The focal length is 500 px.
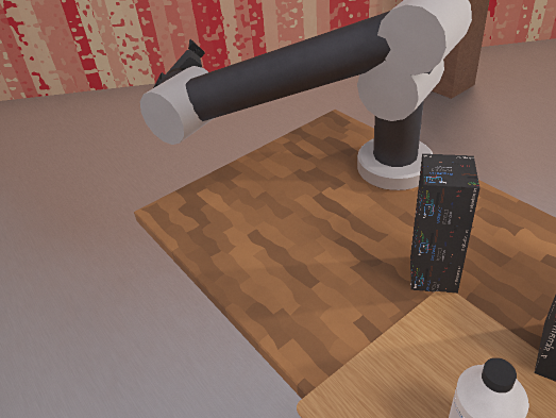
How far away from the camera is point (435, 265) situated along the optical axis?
713 mm

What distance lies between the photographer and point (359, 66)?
80.2cm

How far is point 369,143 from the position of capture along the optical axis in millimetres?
997

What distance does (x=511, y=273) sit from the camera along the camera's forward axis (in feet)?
2.504

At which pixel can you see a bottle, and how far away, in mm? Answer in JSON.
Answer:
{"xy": [486, 415], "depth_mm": 498}

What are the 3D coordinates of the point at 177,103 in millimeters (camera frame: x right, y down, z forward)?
(-181, -189, 893)

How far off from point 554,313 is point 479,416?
18.5 centimetres

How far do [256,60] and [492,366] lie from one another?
603 millimetres

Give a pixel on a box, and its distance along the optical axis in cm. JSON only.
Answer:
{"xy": [442, 221], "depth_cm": 65.8}

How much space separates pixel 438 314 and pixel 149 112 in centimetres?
61.5

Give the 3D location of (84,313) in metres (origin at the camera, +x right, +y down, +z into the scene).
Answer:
(-0.726, 0.388, 1.923)

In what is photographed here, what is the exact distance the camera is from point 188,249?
0.861 metres

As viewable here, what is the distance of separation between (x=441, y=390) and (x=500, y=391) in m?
0.152

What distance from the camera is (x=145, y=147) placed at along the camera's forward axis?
276.7 cm

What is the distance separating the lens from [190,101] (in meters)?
0.910

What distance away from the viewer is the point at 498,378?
0.488m
